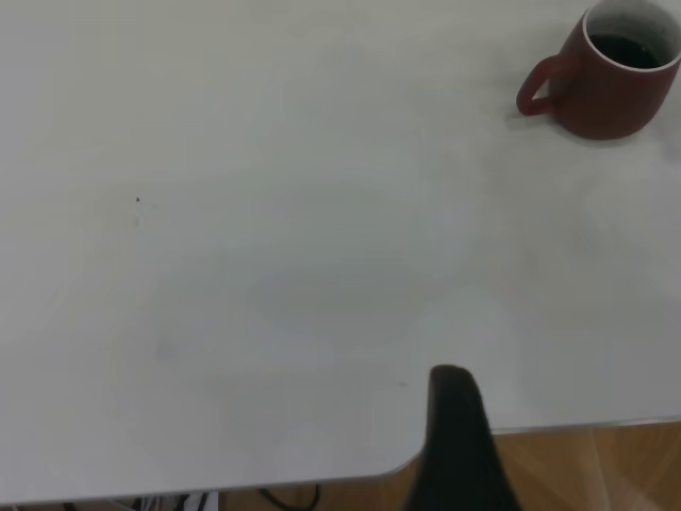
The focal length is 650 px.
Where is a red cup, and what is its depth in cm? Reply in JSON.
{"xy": [601, 98], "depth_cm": 53.6}
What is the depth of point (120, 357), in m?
0.48
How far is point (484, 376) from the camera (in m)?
0.48
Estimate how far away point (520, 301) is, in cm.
50.6
